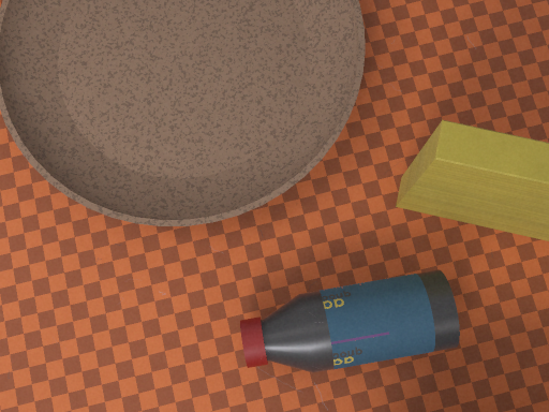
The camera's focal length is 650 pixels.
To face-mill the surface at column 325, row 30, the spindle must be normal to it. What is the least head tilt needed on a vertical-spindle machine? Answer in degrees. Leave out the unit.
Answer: 25
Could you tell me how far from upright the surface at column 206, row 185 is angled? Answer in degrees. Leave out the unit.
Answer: 68
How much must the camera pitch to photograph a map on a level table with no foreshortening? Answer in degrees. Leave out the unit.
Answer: 12
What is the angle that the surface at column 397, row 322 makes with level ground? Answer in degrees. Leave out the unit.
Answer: 8
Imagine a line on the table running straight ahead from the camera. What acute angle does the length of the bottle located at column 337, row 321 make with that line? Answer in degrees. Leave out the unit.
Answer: 85
